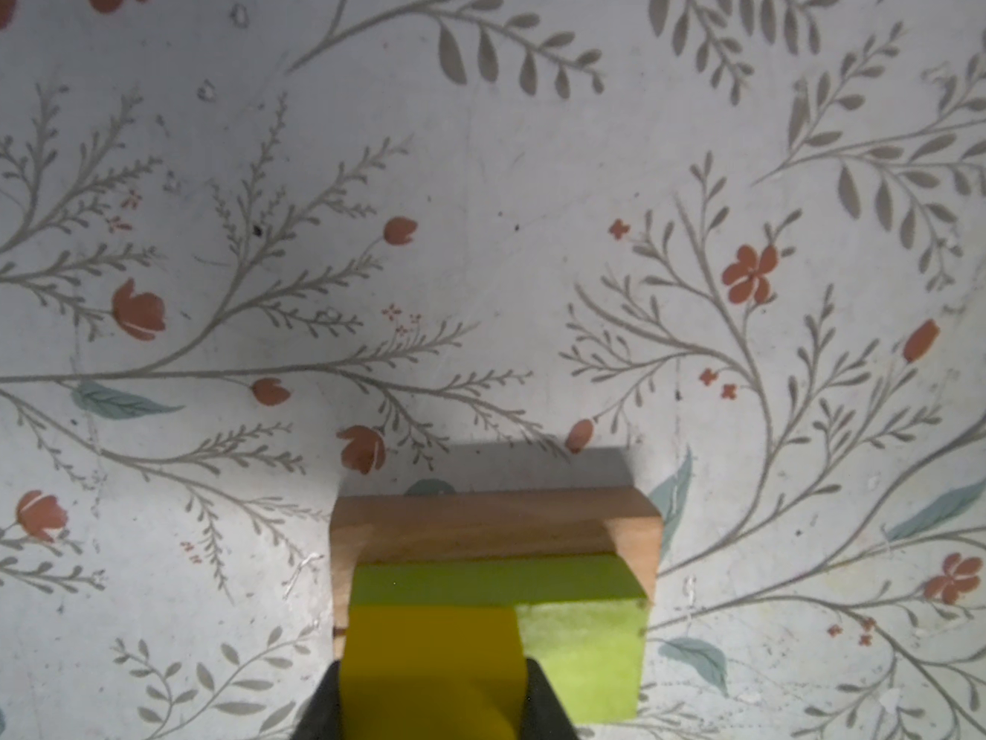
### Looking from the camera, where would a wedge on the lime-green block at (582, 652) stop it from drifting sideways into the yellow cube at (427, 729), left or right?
left

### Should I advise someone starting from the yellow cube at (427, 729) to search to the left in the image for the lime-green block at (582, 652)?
no

